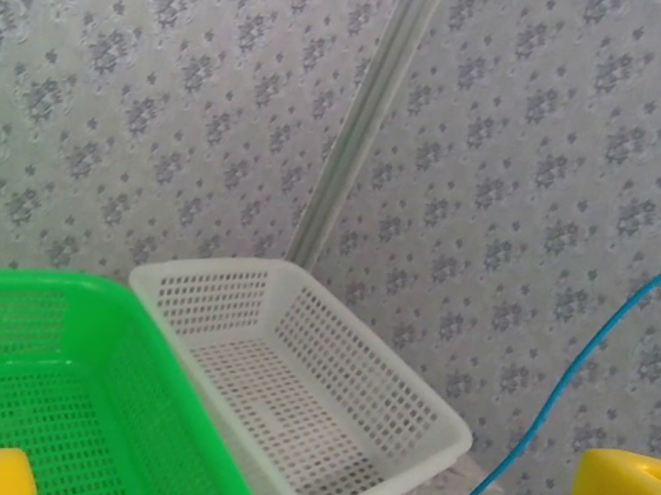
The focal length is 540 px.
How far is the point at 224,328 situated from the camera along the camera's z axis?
0.70 m

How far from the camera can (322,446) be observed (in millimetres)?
608

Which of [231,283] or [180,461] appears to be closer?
[180,461]

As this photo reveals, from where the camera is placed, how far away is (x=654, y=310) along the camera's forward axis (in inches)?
25.43

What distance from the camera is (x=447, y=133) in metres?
0.82

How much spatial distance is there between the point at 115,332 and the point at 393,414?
1.072 feet

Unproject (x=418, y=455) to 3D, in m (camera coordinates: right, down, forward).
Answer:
(0.098, 0.232, 0.597)

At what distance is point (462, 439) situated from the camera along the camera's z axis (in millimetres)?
563

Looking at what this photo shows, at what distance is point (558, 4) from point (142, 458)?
71.7 cm

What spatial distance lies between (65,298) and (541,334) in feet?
1.93

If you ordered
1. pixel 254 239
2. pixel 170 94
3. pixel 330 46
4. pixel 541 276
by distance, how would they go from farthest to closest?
pixel 254 239
pixel 330 46
pixel 541 276
pixel 170 94

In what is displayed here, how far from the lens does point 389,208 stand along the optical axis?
2.906ft

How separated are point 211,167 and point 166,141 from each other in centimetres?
8.8

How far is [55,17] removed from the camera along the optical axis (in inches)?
20.75

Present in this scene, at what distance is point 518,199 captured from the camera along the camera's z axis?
2.460 feet

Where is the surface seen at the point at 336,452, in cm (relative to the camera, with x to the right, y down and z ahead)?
(0.6, 23.4, 60.7)

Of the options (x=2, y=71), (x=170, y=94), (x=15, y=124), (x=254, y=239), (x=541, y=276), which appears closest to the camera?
(x=2, y=71)

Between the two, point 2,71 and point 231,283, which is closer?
point 2,71

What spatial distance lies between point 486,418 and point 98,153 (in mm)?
633

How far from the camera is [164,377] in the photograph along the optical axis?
0.47m

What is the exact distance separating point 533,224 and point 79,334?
57.7cm

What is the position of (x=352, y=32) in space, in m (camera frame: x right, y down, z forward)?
(0.031, -0.311, 0.802)

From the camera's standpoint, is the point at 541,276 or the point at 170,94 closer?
the point at 170,94
